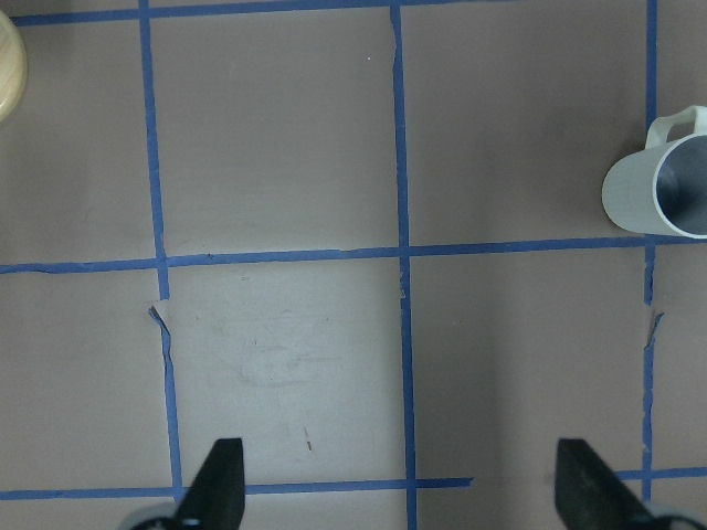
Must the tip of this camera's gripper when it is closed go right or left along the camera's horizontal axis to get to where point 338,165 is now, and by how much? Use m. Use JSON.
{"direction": "left", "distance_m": 0.030}

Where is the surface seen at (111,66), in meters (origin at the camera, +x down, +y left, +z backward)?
(-0.194, 0.237, -0.494)

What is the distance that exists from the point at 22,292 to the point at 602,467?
55.5 cm

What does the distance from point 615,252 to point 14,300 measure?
1.973 ft

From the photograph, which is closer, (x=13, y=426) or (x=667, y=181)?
(x=667, y=181)

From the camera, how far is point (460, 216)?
50.1 centimetres

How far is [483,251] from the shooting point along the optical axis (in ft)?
1.654

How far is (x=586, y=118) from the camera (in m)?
0.492

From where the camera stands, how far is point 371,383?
20.36 inches

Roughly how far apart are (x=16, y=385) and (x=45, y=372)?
1.38 inches

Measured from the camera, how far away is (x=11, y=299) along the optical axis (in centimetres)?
51.5

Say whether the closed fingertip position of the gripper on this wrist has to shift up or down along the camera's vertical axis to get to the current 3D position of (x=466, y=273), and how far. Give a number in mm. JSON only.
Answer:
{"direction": "up", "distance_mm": 51}

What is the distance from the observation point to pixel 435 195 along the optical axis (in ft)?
1.640

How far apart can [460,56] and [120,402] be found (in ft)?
1.577

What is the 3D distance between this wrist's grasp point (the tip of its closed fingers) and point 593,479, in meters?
0.059

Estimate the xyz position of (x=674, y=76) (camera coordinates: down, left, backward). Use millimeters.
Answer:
(-182, -304, -488)

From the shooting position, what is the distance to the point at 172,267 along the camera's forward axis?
0.510 metres

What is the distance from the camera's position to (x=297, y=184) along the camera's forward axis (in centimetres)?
50.1

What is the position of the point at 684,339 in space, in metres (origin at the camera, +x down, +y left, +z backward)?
(0.072, -0.327, -0.510)

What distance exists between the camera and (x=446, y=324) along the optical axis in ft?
1.676

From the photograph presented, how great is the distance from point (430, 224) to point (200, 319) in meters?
0.248

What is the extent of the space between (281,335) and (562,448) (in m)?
0.396

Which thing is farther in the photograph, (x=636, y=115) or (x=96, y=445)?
(x=96, y=445)

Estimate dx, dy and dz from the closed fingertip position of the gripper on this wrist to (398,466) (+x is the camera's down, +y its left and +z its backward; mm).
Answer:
(147, -30, -364)
